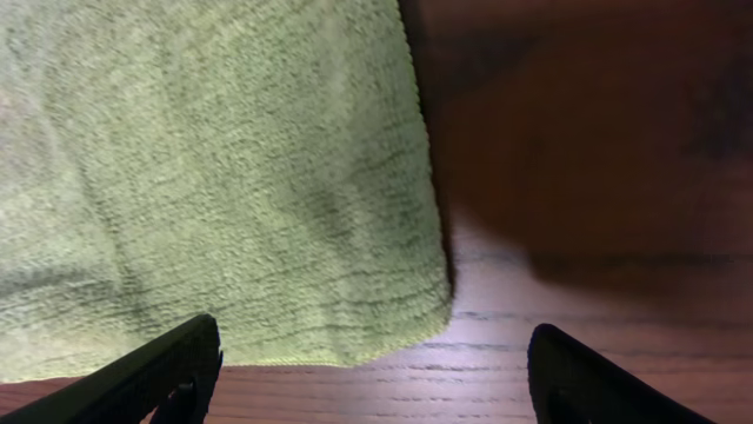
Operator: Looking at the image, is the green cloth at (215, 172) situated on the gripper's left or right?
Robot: Left
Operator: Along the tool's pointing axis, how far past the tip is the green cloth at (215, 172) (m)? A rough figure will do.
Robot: 0.06 meters
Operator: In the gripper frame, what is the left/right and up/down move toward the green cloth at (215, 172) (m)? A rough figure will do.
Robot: 0.06 meters left / 0.03 meters up
